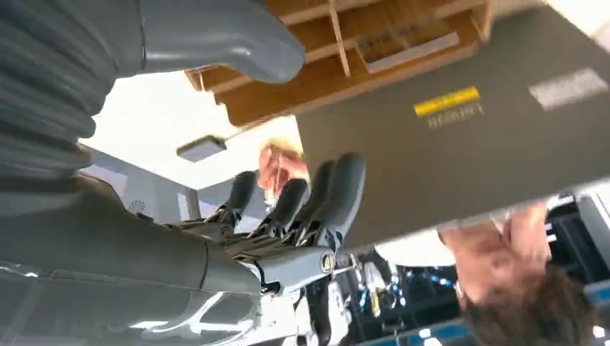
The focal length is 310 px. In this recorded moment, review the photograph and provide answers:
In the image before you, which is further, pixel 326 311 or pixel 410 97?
pixel 326 311

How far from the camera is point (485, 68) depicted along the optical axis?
1.230ft

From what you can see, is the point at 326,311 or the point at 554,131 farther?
the point at 326,311

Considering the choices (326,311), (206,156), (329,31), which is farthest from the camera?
(326,311)

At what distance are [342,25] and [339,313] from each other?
2.04 metres

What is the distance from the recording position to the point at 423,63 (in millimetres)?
239

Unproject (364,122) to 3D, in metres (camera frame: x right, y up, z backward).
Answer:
(0.072, 0.065, -0.383)

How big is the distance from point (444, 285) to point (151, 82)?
17.727ft

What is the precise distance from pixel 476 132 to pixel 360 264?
4.22 meters

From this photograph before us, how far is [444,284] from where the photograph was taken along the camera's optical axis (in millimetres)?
4852

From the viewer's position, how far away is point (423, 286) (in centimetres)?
488.3

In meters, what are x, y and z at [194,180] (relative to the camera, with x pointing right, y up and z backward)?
(-0.231, -0.011, -0.649)

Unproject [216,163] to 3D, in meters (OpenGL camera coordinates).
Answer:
(-0.169, 0.023, -0.592)

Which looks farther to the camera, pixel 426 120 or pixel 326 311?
pixel 326 311

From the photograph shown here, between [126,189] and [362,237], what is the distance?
1.41 meters

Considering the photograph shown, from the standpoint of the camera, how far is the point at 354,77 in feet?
0.79

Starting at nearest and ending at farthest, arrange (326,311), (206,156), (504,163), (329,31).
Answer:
(329,31), (504,163), (206,156), (326,311)

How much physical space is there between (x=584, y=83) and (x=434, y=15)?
24.5cm

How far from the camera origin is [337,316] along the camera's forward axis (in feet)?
6.45

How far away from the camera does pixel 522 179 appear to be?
300 mm

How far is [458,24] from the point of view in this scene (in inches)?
9.22

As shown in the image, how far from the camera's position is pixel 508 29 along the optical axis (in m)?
0.40

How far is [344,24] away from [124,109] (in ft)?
0.91
